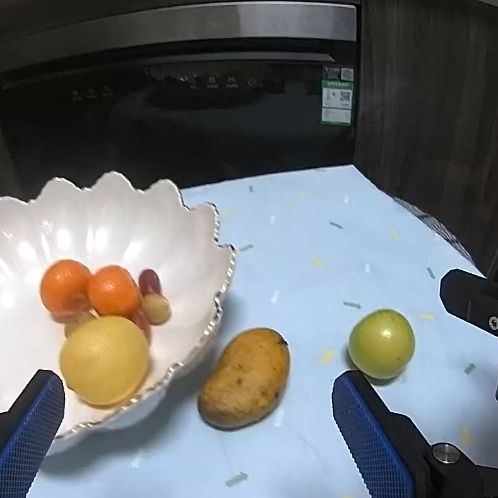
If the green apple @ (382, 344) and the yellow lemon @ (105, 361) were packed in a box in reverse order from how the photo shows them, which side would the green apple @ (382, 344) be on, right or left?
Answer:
Left.
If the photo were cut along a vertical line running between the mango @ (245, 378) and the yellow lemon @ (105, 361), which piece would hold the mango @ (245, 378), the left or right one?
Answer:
Right.
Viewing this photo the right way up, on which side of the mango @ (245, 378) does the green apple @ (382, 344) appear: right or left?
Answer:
Right.
